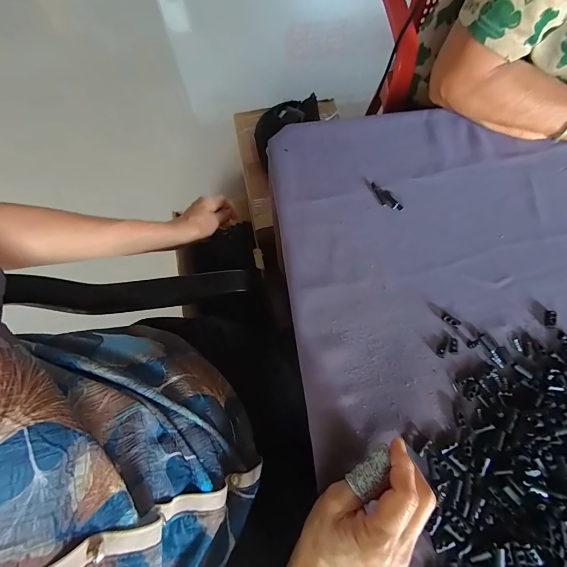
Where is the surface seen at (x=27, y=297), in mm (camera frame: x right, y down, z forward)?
(-275, 15, 335)

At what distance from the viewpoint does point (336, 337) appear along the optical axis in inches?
13.43

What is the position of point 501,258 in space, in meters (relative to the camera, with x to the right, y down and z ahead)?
(0.258, -0.030, 0.371)

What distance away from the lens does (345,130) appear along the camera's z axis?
17.29 inches

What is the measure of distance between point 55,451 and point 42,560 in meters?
0.05

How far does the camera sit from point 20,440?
163 mm

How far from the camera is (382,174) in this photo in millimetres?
417

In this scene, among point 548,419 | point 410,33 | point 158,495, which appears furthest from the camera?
point 410,33

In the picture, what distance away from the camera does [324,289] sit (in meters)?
0.36

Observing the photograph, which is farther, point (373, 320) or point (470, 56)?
point (470, 56)

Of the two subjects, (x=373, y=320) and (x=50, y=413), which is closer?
(x=50, y=413)

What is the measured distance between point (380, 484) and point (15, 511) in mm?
229

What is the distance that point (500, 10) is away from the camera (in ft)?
1.17

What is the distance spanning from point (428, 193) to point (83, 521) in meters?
0.46

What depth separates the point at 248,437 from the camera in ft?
1.20

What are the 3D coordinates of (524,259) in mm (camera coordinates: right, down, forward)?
(286, -28, 370)

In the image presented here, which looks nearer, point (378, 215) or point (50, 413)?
point (50, 413)

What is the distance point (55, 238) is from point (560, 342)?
56.0 cm

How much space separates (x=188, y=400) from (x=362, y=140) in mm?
394

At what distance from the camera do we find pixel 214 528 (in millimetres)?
264

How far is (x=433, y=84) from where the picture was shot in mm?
443

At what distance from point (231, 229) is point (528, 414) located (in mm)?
786

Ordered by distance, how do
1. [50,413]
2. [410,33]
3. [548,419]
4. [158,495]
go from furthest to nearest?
[410,33] > [548,419] > [158,495] > [50,413]
